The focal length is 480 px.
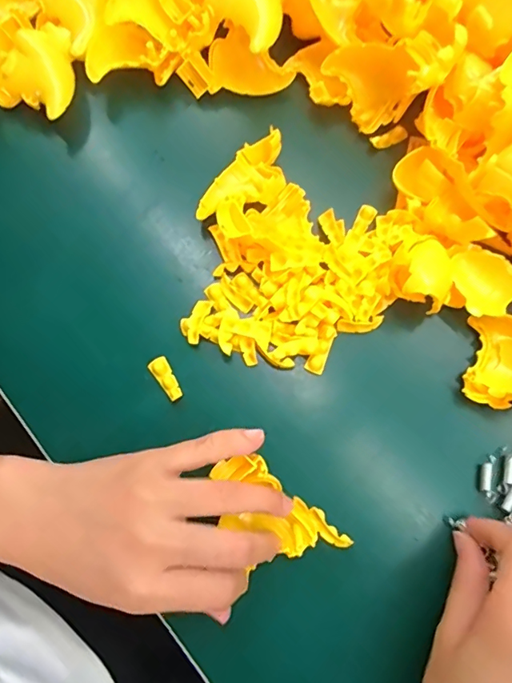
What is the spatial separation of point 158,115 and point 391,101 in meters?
0.172

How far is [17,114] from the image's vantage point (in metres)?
0.353

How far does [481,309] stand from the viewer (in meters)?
0.287

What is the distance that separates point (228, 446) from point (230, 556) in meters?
0.052

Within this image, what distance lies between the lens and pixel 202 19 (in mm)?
319

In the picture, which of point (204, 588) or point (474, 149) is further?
point (474, 149)

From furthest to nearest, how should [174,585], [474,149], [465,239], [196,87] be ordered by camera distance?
1. [196,87]
2. [474,149]
3. [465,239]
4. [174,585]

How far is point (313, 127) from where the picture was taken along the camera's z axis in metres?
0.372

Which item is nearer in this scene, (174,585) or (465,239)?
(174,585)

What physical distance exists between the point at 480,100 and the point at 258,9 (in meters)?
0.151

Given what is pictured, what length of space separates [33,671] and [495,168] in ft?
1.336

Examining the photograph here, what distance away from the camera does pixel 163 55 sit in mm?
332

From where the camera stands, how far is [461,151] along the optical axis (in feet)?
1.041

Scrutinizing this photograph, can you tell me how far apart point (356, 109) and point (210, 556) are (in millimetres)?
299

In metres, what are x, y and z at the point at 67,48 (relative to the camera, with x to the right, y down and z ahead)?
(-0.133, -0.208, 0.337)

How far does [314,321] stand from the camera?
0.978 feet

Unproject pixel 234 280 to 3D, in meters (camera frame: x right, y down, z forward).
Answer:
(-0.014, -0.040, 0.310)

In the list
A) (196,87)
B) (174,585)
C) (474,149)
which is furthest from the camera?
(196,87)

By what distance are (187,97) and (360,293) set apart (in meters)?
0.201

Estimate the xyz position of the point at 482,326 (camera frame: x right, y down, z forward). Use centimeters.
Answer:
(14.2, -0.9, 29.8)

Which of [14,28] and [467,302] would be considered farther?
[14,28]

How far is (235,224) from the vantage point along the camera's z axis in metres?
0.287

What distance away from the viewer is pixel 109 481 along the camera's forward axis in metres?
0.238
